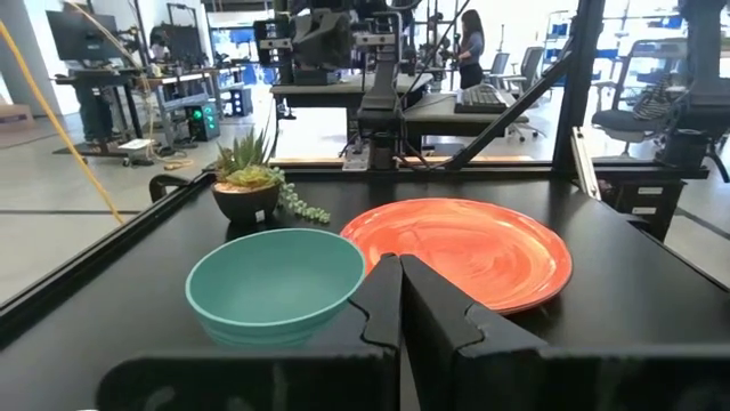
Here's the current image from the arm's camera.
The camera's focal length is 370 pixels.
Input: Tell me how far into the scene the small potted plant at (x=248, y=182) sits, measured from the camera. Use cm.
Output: 54.3 centimetres
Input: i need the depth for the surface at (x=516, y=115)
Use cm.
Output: 71.2 centimetres
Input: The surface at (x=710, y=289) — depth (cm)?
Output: 39.0 centimetres
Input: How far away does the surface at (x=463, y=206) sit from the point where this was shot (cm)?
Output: 55.3 centimetres
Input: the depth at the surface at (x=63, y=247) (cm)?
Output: 234.1 centimetres
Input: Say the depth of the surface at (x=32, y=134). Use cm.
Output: 524.5 centimetres
